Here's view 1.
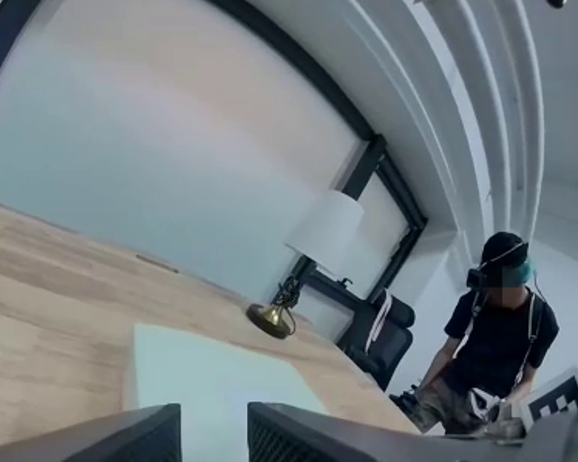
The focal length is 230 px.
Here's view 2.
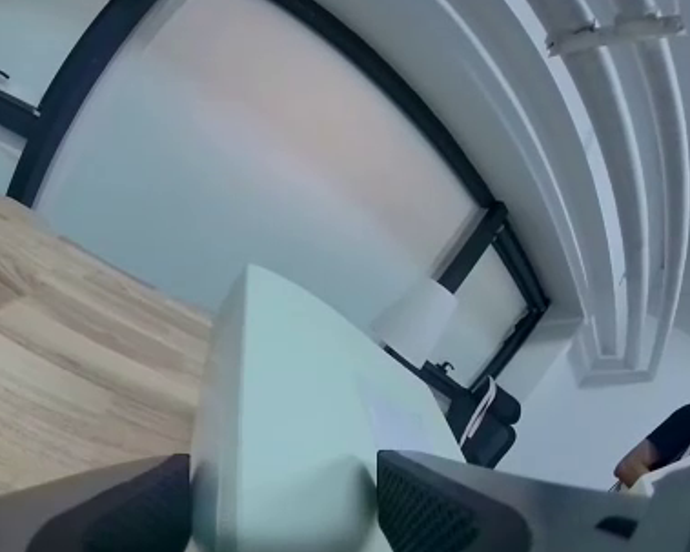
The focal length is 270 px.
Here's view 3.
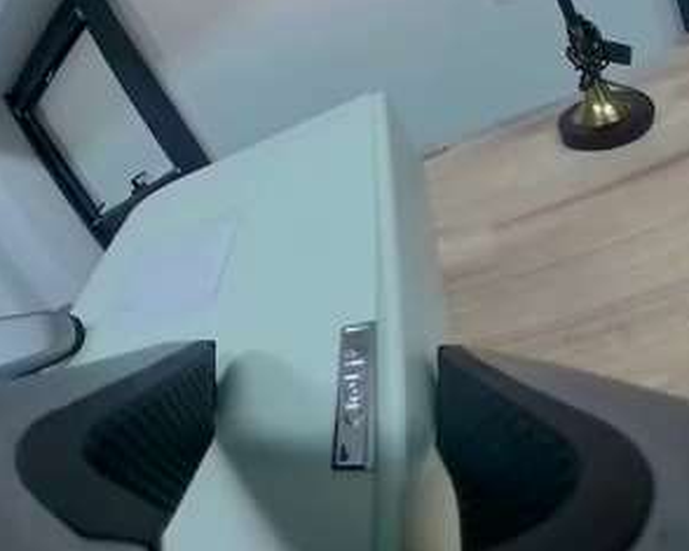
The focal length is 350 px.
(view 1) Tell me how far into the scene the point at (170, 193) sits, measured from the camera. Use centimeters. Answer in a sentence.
The picture puts the point at (170, 193) at a depth of 85.2cm.
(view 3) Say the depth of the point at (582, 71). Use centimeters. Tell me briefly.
The point at (582, 71) lies at roughly 34.1cm from the camera.
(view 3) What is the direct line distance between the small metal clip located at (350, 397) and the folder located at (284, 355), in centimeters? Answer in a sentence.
The actual distance between the small metal clip located at (350, 397) and the folder located at (284, 355) is close to 2.5cm.
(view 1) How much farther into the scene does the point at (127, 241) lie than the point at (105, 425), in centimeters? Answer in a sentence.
Along the optical axis, the point at (127, 241) is offset behind the point at (105, 425) by 74.0cm.
